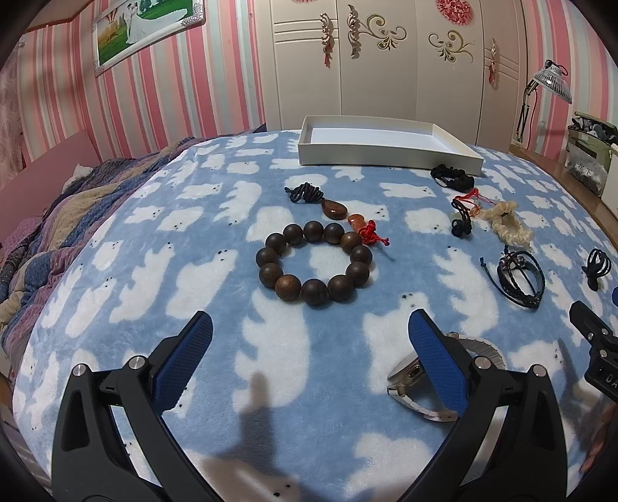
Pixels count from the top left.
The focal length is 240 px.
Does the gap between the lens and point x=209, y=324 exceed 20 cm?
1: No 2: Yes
1: No

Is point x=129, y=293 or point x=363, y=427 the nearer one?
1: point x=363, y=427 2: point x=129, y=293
1: point x=363, y=427

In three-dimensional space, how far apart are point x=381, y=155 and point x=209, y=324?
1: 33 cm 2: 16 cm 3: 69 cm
1: 33 cm

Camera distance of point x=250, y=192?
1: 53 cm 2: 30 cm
2: 30 cm

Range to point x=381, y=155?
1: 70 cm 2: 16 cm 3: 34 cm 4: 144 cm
3: 34 cm

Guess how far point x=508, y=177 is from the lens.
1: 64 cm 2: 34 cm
2: 34 cm

